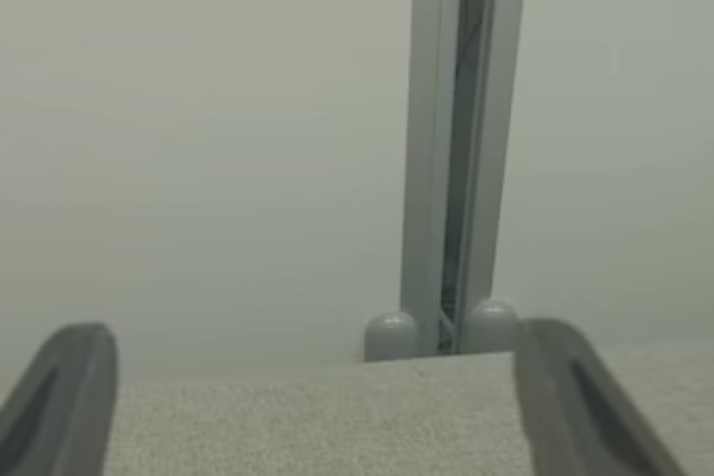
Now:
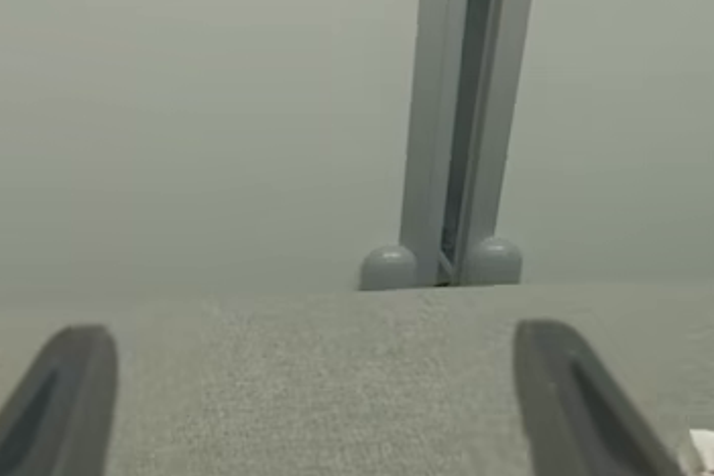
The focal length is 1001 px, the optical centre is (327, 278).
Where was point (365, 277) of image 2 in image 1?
[367, 344]
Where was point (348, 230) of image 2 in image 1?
[349, 301]
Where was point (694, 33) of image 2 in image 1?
[672, 100]
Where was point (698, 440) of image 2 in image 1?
out of view
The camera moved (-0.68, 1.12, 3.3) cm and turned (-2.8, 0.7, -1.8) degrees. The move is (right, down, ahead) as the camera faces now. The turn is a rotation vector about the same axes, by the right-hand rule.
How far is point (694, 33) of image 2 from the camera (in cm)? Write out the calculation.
Same point in image 1: (672, 100)
Lens distortion: small
Without the rotation = (672, 100) rotated by (2.8, -0.7, 1.8) degrees = (668, 61)
Shift in y = 61 - 33 = 28 px
Pixels from centre = 61 - 278 = -217 px
Depth = (focal length * move down - pixels from centre * move ahead) / shift = (1001 * 1.12 - (-217) * 3.3) / 28 = (1121.12 - (-716.1)) / 28 = 1837.22 / 28 = 65.6 cm
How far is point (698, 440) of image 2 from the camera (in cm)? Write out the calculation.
Same point in image 1: out of view, so can't triangulate
Depth by eye ≈ 29.9 cm
